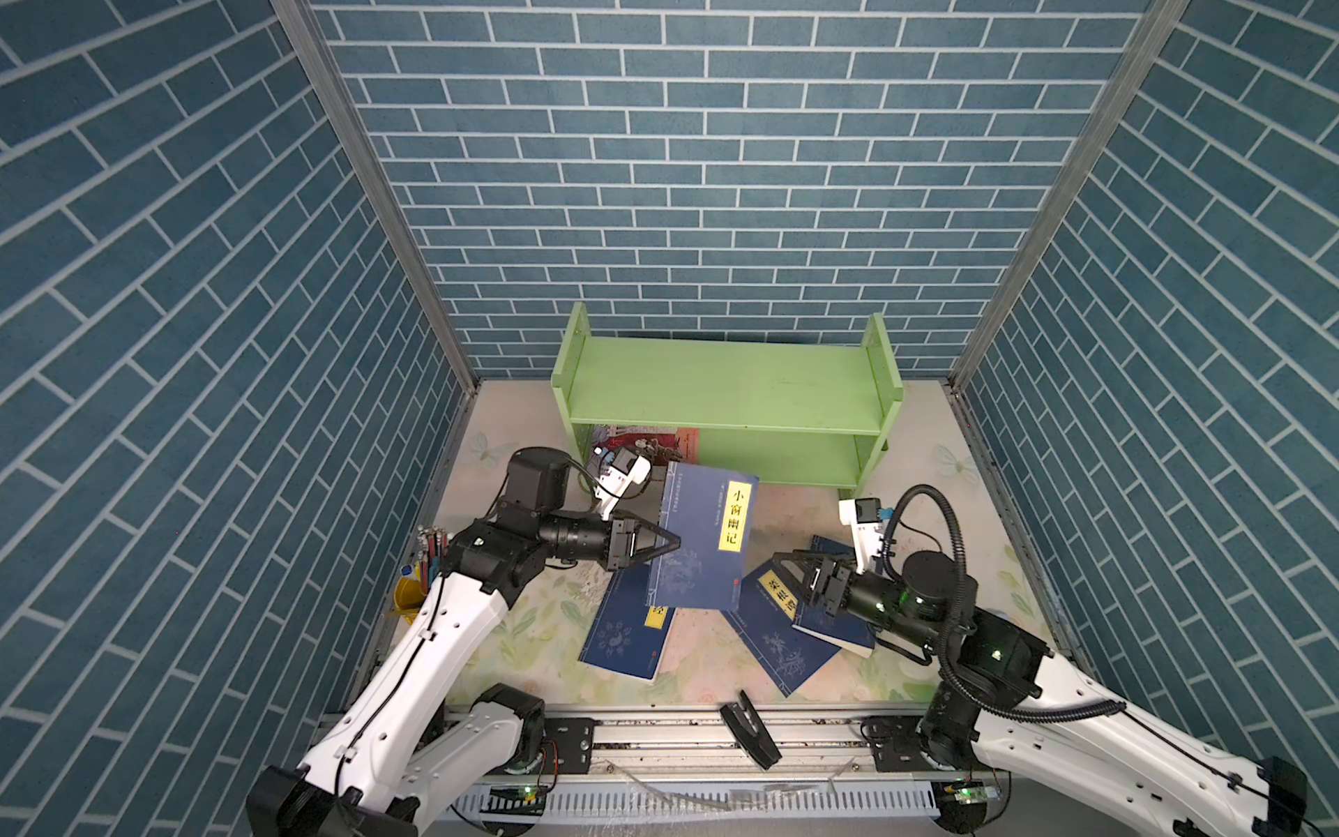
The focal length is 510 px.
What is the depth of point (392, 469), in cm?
97.4
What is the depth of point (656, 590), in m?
0.657
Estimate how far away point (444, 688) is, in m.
0.460
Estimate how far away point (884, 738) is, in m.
0.748
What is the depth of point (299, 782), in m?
0.381
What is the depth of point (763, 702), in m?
0.798
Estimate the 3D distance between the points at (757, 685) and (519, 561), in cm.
48.8
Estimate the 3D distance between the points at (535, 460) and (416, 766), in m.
0.318
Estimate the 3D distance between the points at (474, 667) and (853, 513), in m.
0.651
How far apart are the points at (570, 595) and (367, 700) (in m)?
0.493
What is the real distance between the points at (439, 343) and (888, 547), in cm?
103.1
